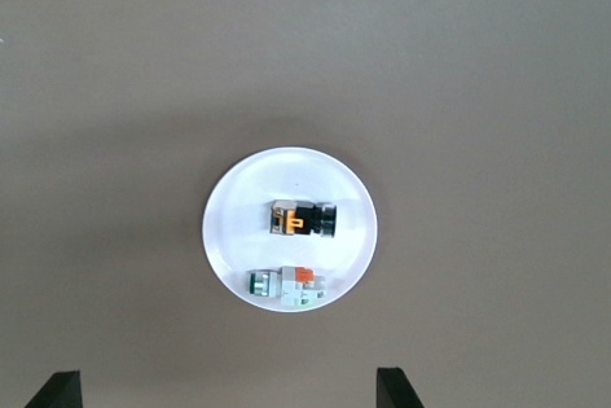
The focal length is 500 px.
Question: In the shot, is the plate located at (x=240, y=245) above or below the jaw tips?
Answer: above

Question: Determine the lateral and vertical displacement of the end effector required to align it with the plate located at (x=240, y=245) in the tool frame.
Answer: 0.9 cm to the left / 3.9 cm down

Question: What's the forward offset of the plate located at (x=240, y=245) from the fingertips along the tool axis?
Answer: 38.7 cm

